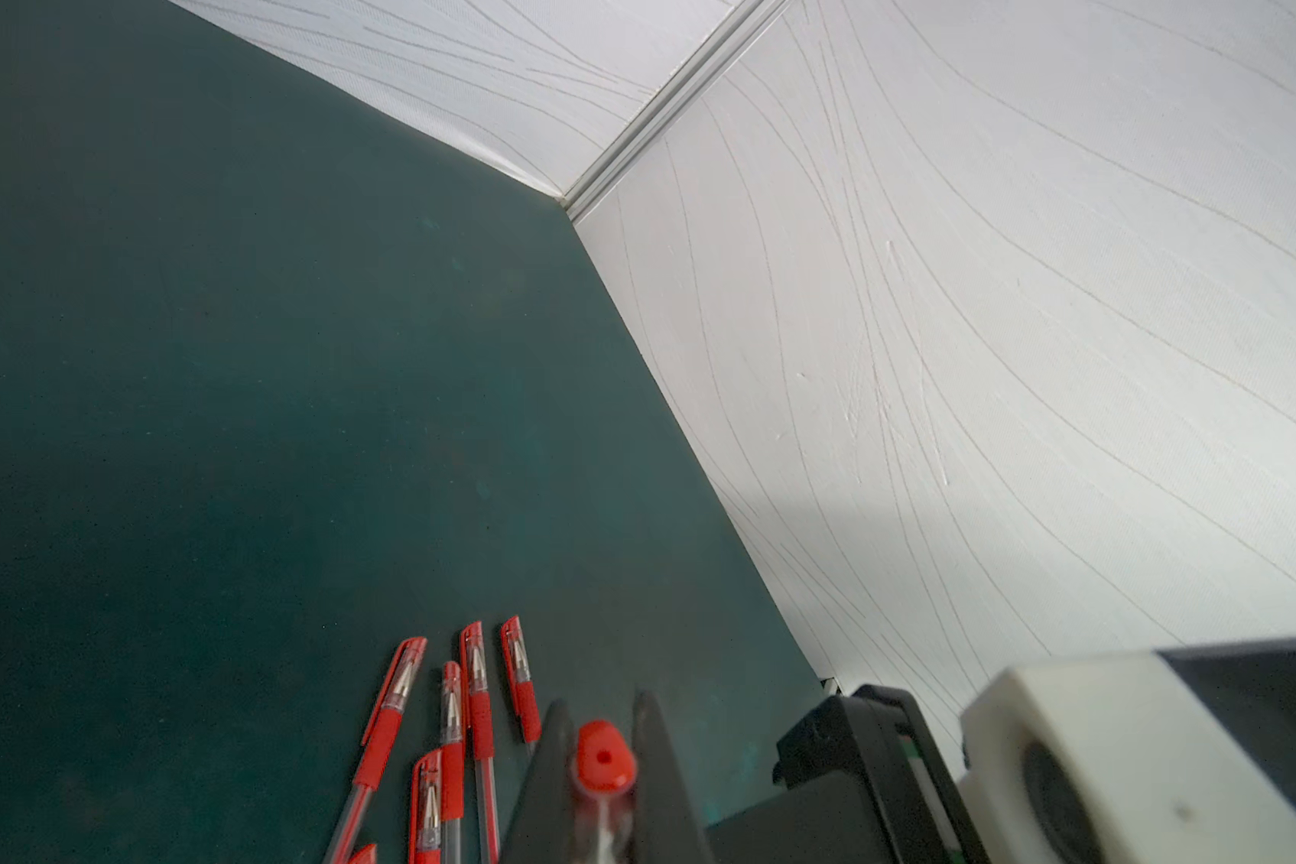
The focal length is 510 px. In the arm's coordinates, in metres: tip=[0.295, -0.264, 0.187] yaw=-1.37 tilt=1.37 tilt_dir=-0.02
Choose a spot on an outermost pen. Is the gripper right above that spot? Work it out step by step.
Outermost pen: pixel (387, 715)
Spot straight below the gripper: (238, 863)
Error right in the image ≈ 0.036 m
Error up in the image ≈ 0.053 m
Image right, in the arm's axes = (cos(yaw), sin(yaw)) = (cos(-1.37), sin(-1.37)) = (0.199, -0.980)
Image up, in the arm's axes = (-sin(yaw), cos(yaw)) = (0.980, 0.199)
Move = error right × image right + error up × image up = 0.036 × (0.199, -0.980) + 0.053 × (0.980, 0.199) = (0.059, -0.025) m
Goal = tip + move = (0.295, -0.264) + (0.059, -0.025) = (0.354, -0.289) m
Length of the move = √(0.059² + (-0.025)²) = 0.064 m
Lined up (within 0.02 m)? 0.064 ≥ 0.02, so no
